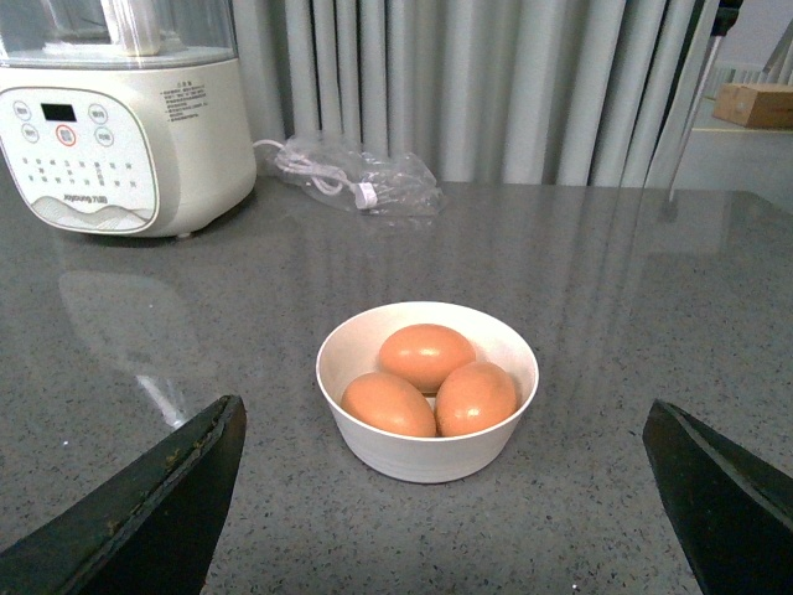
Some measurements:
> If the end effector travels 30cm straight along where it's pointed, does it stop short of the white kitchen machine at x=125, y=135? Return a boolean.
true
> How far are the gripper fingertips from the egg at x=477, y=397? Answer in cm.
15.1cm in a straight line.
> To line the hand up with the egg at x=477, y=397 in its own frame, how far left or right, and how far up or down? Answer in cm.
Move 3.2cm right and 9.4cm down.
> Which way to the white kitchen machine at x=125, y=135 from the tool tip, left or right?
Left, that's it.
